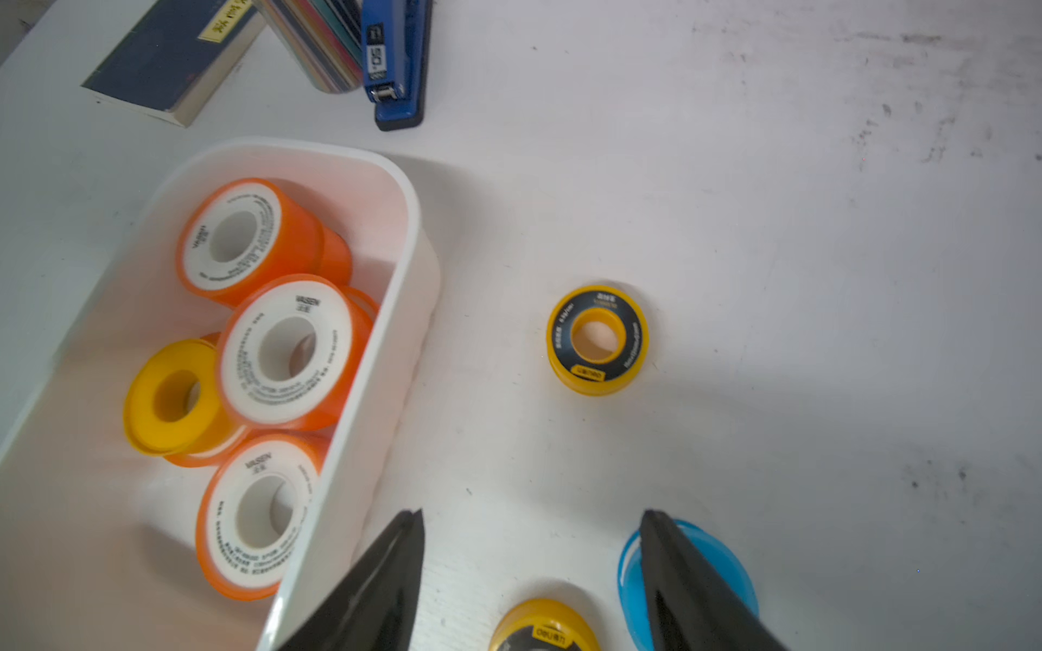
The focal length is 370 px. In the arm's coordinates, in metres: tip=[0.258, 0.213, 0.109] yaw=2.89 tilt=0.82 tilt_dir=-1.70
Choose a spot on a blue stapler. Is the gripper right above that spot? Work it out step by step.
Blue stapler: pixel (388, 50)
Spot straight below the gripper: (550, 498)
Error right in the picture ≈ -0.106 m
Error up in the picture ≈ 0.269 m
Picture right, in the arm's axes = (cos(yaw), sin(yaw)) = (cos(2.89), sin(2.89)) = (-0.969, 0.249)
Picture up, in the arm's axes = (-sin(yaw), cos(yaw)) = (-0.249, -0.969)
Move = error right × picture right + error up × picture up = -0.106 × (-0.969, 0.249) + 0.269 × (-0.249, -0.969) = (0.036, -0.287) m
New position = tip + move = (0.258, 0.213) + (0.036, -0.287) = (0.294, -0.074) m
Length of the move = √(0.036² + (-0.287)²) = 0.289 m
Lined up (within 0.02 m)? 0.289 ≥ 0.02, so no
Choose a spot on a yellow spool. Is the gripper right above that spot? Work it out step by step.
Yellow spool: pixel (168, 426)
Spot straight below the gripper: (550, 498)
Error right in the picture ≈ -0.190 m
Error up in the picture ≈ 0.031 m
Picture right, in the arm's axes = (cos(yaw), sin(yaw)) = (cos(2.89), sin(2.89)) = (-0.969, 0.249)
Picture up, in the arm's axes = (-sin(yaw), cos(yaw)) = (-0.249, -0.969)
Move = error right × picture right + error up × picture up = -0.190 × (-0.969, 0.249) + 0.031 × (-0.249, -0.969) = (0.176, -0.077) m
New position = tip + move = (0.258, 0.213) + (0.176, -0.077) = (0.434, 0.136) m
Length of the move = √(0.176² + (-0.077)²) = 0.192 m
Lined up (within 0.02 m)? 0.192 ≥ 0.02, so no
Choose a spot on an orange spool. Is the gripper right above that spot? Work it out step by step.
Orange spool: pixel (294, 337)
Spot straight below the gripper: (550, 498)
Error right in the picture ≈ -0.126 m
Error up in the picture ≈ 0.071 m
Picture right, in the arm's axes = (cos(yaw), sin(yaw)) = (cos(2.89), sin(2.89)) = (-0.969, 0.249)
Picture up, in the arm's axes = (-sin(yaw), cos(yaw)) = (-0.249, -0.969)
Move = error right × picture right + error up × picture up = -0.126 × (-0.969, 0.249) + 0.071 × (-0.249, -0.969) = (0.104, -0.100) m
New position = tip + move = (0.258, 0.213) + (0.104, -0.100) = (0.362, 0.113) m
Length of the move = √(0.104² + (-0.100)²) = 0.144 m
Lined up (within 0.02 m)? 0.144 ≥ 0.02, so no
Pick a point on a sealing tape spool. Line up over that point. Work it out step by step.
Sealing tape spool: pixel (251, 238)
Spot straight below the gripper: (550, 498)
Error right in the picture ≈ -0.167 m
Error up in the picture ≈ 0.128 m
Picture right, in the arm's axes = (cos(yaw), sin(yaw)) = (cos(2.89), sin(2.89)) = (-0.969, 0.249)
Picture up, in the arm's axes = (-sin(yaw), cos(yaw)) = (-0.249, -0.969)
Move = error right × picture right + error up × picture up = -0.167 × (-0.969, 0.249) + 0.128 × (-0.249, -0.969) = (0.130, -0.166) m
New position = tip + move = (0.258, 0.213) + (0.130, -0.166) = (0.388, 0.047) m
Length of the move = √(0.130² + (-0.166)²) = 0.211 m
Lined up before the move (within 0.02 m)? 0.211 ≥ 0.02, so no
